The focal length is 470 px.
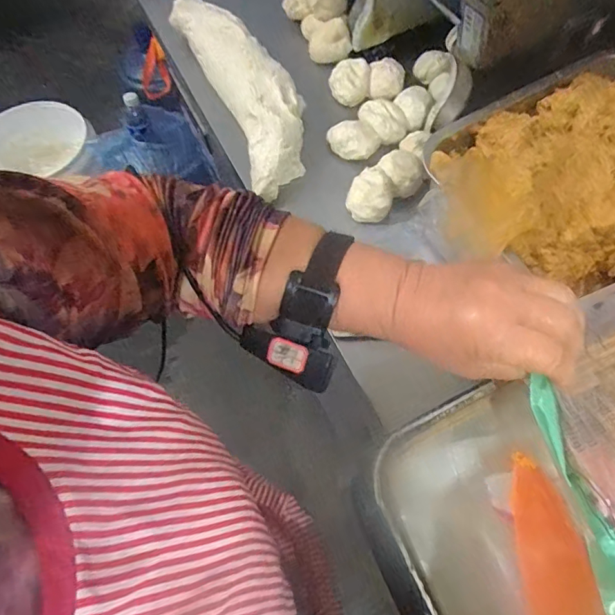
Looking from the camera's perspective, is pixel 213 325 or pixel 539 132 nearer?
pixel 539 132

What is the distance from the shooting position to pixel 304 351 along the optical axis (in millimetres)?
338

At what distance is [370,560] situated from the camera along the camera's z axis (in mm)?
1171

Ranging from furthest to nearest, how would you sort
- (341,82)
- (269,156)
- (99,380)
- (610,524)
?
(341,82)
(269,156)
(610,524)
(99,380)

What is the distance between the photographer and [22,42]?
1.91m

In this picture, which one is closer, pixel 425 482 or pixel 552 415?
pixel 552 415

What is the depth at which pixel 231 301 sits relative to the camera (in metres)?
0.33

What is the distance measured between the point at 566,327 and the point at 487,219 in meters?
0.23

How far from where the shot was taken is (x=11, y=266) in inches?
8.77

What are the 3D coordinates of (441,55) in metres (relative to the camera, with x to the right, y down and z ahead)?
(0.220, -0.414, 0.755)

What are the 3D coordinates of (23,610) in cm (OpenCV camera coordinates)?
(-9.7, 10.4, 17.1)

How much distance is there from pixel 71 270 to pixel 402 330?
19.3 centimetres

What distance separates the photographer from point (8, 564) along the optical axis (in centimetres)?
17.0

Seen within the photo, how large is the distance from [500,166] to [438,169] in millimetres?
72

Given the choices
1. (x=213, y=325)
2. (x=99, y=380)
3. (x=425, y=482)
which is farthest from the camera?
(x=213, y=325)

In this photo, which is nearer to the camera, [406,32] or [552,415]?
[552,415]

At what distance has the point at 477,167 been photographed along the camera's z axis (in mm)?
471

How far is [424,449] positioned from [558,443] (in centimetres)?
9.6

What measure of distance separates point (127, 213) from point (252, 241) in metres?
0.08

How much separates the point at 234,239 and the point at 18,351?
156 millimetres

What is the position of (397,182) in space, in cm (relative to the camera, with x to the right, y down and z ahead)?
(12.6, -17.5, 65.3)

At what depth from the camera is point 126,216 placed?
0.29 m

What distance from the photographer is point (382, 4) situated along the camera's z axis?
0.75 meters
